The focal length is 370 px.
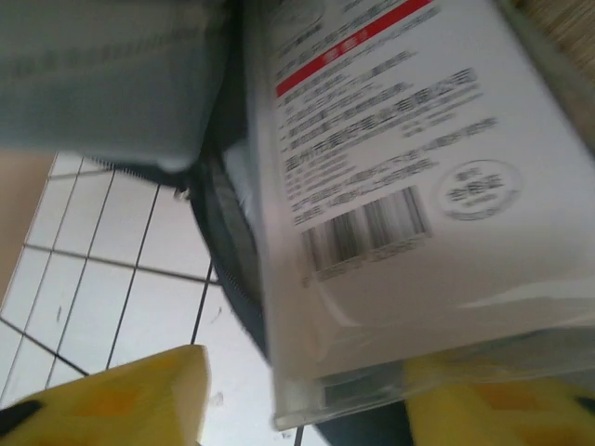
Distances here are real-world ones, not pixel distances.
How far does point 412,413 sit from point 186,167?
123 mm

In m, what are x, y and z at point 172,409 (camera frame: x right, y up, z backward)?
(-0.023, -0.034, -0.067)

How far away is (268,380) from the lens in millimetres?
208

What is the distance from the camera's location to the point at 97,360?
12.56 inches

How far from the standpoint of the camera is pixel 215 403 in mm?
226

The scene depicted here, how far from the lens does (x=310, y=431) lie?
7.25 inches

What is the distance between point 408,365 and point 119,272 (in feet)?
1.043

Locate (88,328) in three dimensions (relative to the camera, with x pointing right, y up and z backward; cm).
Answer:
(-19.6, -9.5, -34.2)

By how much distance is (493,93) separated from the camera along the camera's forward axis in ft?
0.275

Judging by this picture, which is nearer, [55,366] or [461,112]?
[461,112]

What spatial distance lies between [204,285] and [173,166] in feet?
0.442

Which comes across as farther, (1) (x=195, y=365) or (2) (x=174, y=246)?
(2) (x=174, y=246)

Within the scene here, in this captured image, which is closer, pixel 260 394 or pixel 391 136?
pixel 391 136

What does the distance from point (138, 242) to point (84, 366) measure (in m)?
0.122

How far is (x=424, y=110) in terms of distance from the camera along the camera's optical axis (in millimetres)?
92

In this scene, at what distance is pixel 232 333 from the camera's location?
234 millimetres

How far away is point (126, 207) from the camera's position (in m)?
0.364

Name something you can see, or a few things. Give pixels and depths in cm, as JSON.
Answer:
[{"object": "white-and-red pack", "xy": [390, 167], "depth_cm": 9.3}]
